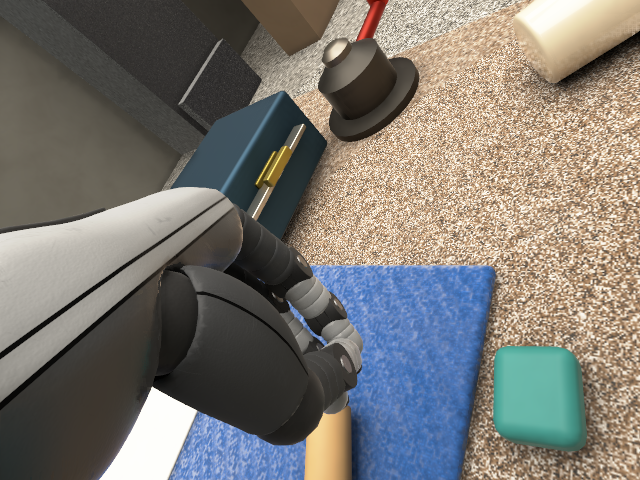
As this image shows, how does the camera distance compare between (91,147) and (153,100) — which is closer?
(153,100)

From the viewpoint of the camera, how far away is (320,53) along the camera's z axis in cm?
199.2

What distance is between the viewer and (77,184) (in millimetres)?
2141

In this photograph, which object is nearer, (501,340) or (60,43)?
(501,340)

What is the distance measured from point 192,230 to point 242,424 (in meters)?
0.049

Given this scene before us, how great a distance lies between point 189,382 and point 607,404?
0.271 meters

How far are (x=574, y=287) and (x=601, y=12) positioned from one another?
0.234m

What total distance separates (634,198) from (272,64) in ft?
7.751

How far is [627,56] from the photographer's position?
365 millimetres

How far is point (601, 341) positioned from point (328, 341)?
8.10 inches

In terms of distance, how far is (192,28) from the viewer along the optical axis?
2.113 metres

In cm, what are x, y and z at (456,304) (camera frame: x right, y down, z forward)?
(11.2, 5.3, 33.0)

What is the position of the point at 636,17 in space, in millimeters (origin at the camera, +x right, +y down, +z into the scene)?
(266, -187, 338)

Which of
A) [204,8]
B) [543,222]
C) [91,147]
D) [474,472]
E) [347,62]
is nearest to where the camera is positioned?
[474,472]

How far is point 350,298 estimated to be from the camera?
1.335ft

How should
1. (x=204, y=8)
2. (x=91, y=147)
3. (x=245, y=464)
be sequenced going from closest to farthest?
(x=245, y=464), (x=91, y=147), (x=204, y=8)

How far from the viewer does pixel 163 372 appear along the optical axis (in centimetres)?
8.3

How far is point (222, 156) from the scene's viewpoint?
0.547 m

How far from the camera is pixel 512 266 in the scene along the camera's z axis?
1.087ft

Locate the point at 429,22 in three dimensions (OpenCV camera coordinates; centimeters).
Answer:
(40.3, -80.0, 148.0)

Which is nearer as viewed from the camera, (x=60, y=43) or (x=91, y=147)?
(x=60, y=43)

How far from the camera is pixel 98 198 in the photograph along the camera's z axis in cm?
221.2

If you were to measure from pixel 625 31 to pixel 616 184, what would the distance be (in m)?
0.145
